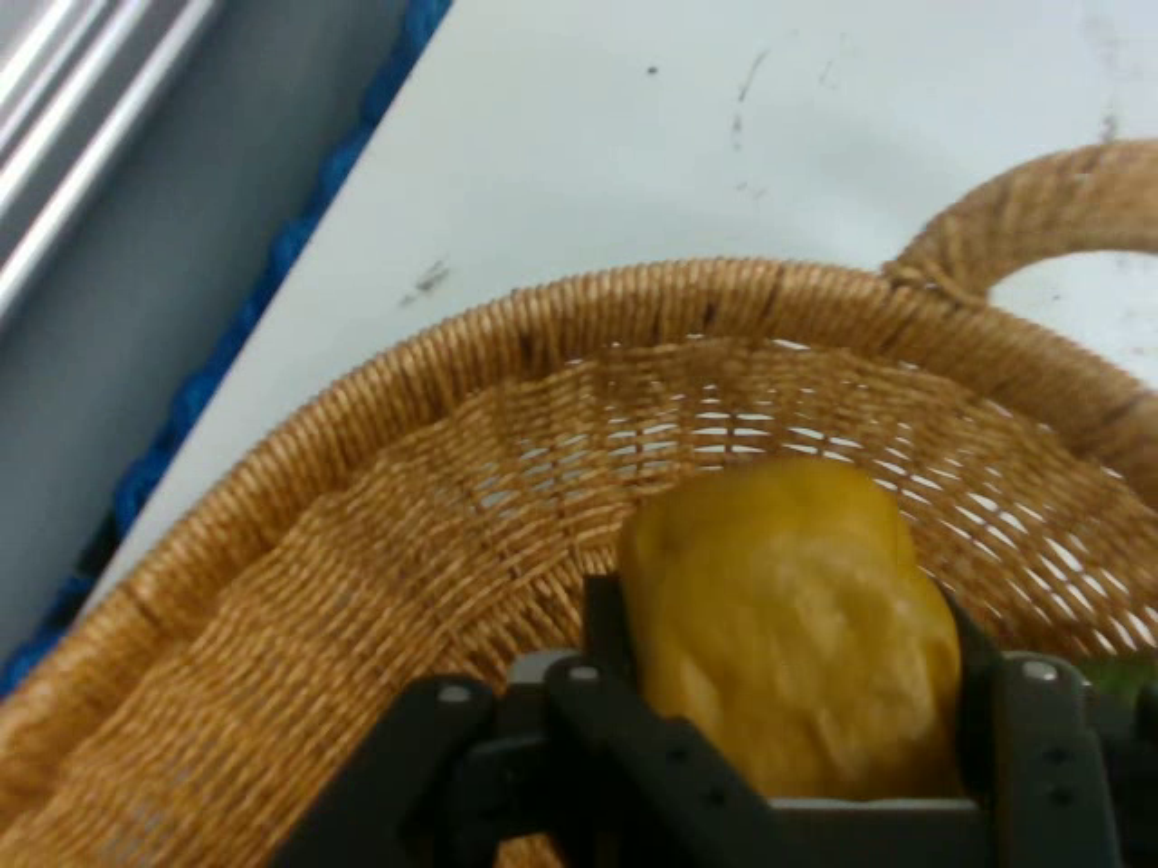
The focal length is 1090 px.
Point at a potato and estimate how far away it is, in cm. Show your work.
Location: (795, 624)
Edges: (634, 639), (954, 621)
Size in pixels = sqrt((954 - 634)^2 + (639 - 621)^2) = 321 px
Actual size ≈ 4.4 cm
Depth = focal length * actual size / size in pixels = 1090 * 4.4 / 321 = 14.9 cm
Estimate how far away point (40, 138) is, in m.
0.355
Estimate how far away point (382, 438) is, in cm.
23.3
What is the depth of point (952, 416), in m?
0.248
